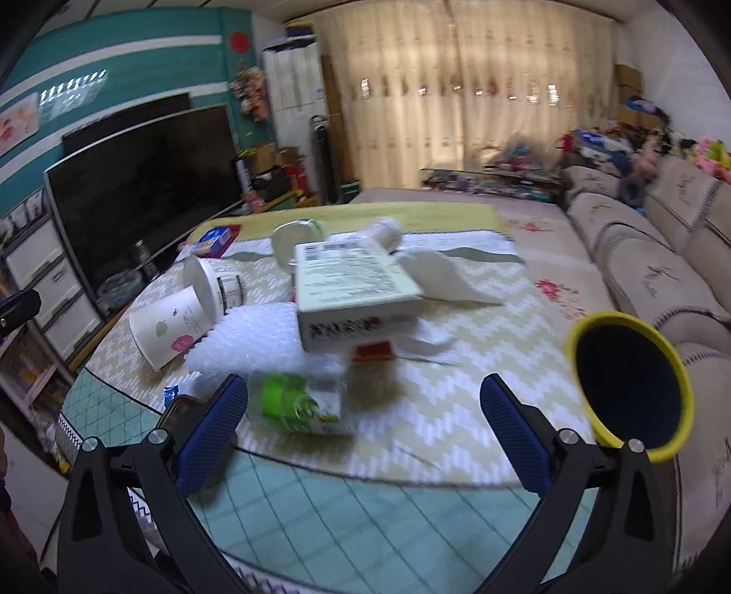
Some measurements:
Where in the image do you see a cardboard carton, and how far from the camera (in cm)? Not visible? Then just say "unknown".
[352, 288], 16.8 cm
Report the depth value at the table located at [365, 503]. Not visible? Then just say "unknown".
Approx. 14.2 cm.
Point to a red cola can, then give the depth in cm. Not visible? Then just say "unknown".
unknown
